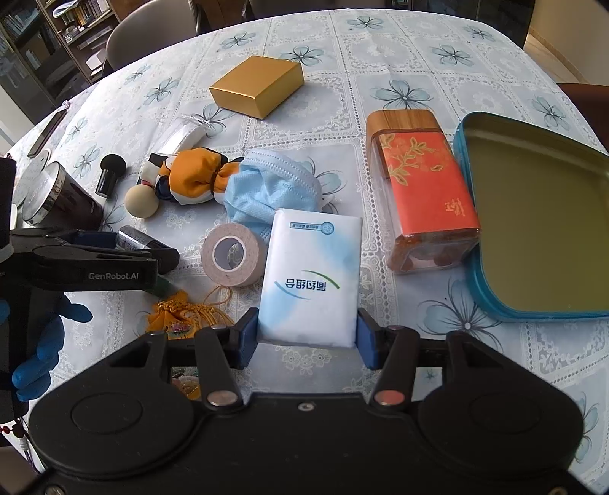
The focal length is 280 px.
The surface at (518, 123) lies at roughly 230 mm from the camera.
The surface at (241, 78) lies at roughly 308 mm from the camera.
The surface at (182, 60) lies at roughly 450 mm from the camera.
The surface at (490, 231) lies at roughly 222 mm from the camera.
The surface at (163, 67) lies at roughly 455 mm from the camera.
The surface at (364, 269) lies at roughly 228 mm from the camera.
